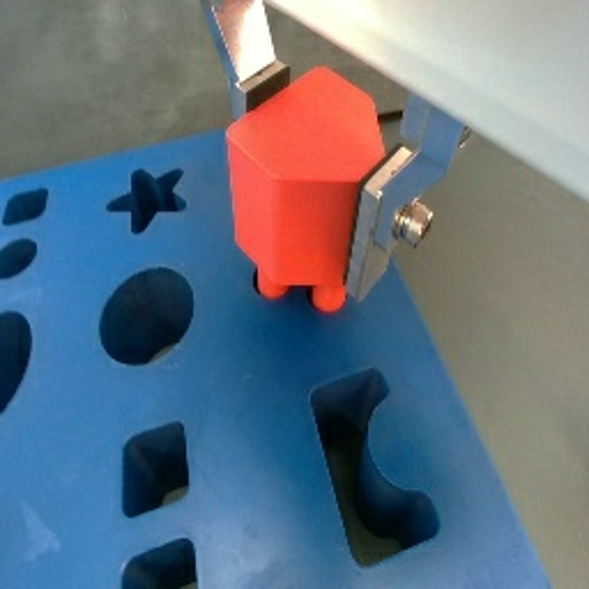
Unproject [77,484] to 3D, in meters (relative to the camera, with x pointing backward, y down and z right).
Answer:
(-0.129, 0.051, -0.076)

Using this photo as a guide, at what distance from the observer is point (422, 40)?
0.07m

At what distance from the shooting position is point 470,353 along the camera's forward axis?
8.32 inches

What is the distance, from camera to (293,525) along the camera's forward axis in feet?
0.40

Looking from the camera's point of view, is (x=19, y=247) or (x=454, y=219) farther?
(x=454, y=219)

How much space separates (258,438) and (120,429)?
54 millimetres

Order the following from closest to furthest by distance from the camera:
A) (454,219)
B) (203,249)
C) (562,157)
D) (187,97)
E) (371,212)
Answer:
(562,157), (371,212), (203,249), (454,219), (187,97)

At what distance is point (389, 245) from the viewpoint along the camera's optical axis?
117mm

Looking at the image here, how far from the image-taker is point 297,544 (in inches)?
4.65

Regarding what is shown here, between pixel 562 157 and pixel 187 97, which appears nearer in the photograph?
pixel 562 157

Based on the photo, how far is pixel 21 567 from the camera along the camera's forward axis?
0.382 feet

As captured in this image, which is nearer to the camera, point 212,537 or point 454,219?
point 212,537

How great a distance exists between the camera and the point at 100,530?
12.1 centimetres

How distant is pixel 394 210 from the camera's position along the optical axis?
108 mm

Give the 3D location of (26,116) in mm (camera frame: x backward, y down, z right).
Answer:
(-273, -104, -200)

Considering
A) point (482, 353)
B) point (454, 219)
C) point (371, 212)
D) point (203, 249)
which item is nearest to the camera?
point (371, 212)

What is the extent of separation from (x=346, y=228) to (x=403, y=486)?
7.1 centimetres

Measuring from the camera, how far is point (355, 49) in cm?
8.0

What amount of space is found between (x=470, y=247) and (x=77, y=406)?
0.25 metres

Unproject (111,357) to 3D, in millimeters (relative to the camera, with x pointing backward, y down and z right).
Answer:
(-155, 20, -76)

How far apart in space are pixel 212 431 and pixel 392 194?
9.1cm

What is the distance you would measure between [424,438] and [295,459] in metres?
0.05

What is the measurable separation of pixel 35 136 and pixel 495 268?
1.137ft
